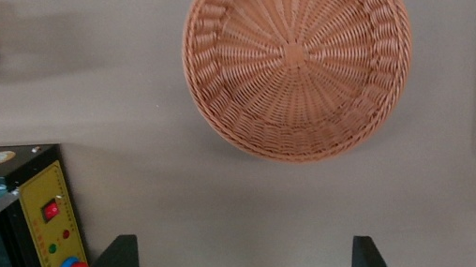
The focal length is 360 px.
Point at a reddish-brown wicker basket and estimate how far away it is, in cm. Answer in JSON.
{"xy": [296, 36], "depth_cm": 49.7}
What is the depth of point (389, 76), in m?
0.48
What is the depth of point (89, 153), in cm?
58.1
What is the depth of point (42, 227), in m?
0.52
